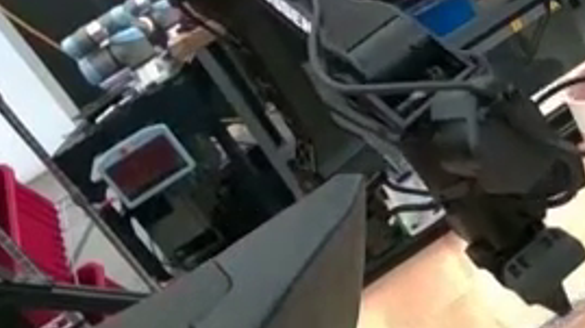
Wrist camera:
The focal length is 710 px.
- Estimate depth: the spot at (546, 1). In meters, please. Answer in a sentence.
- The z-distance from the camera to the spot at (546, 1) is 2.52 m.
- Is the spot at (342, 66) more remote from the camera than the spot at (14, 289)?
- No
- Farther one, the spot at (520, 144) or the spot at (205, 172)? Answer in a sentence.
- Of the pair the spot at (520, 144) and the spot at (205, 172), the one farther out is the spot at (205, 172).
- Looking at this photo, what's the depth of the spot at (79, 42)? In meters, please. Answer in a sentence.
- Seen from the camera, the spot at (79, 42) lies at a depth of 2.68 m.
